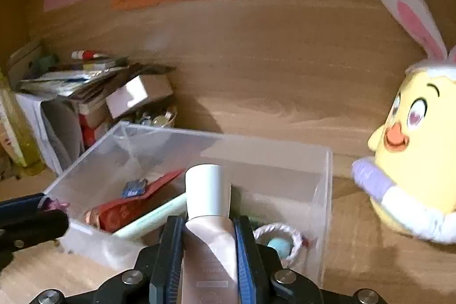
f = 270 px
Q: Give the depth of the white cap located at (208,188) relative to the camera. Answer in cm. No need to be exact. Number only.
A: 12
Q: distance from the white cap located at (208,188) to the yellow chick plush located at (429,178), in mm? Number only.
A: 193
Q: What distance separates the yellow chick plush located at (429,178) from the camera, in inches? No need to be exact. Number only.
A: 7
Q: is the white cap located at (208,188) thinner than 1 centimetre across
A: No
